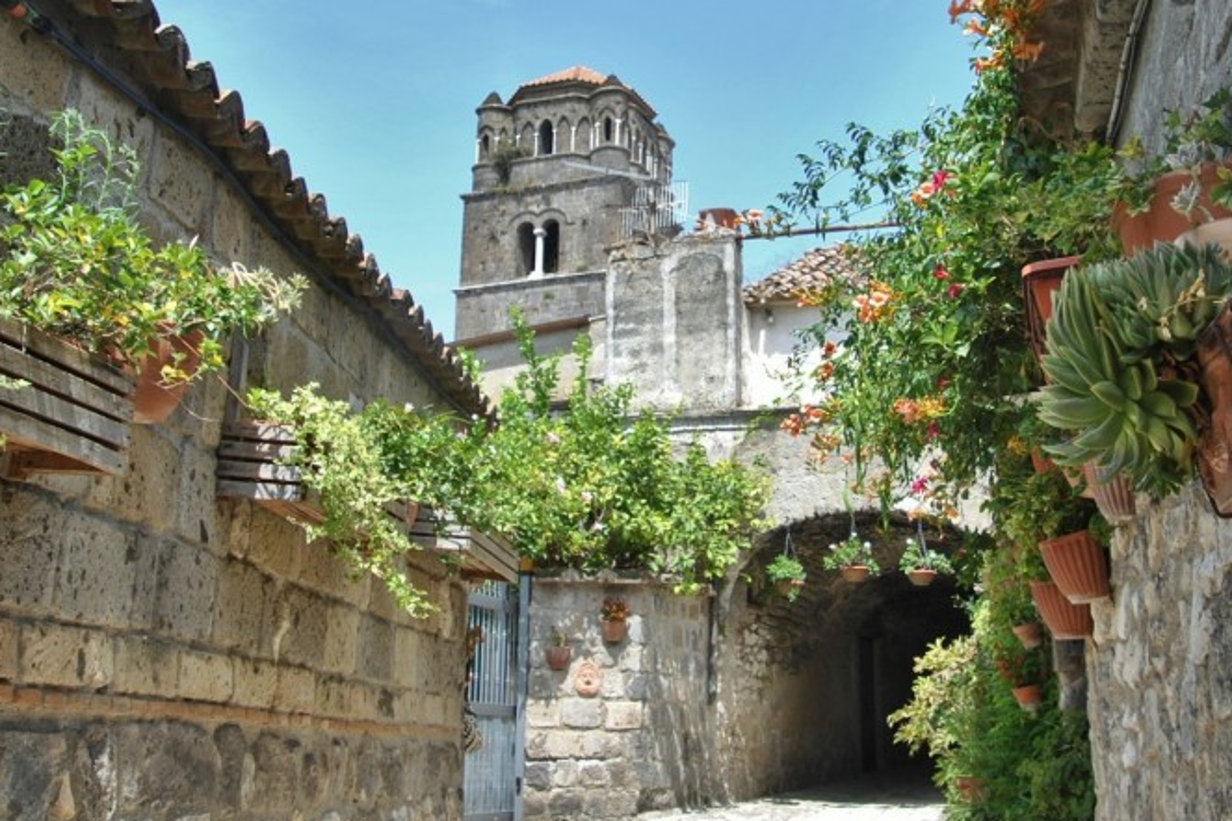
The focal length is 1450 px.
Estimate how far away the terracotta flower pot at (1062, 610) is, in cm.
564.1
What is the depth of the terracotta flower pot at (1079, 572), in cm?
499.6
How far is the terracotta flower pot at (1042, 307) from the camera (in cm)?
361.5
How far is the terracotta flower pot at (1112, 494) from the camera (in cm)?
396.3
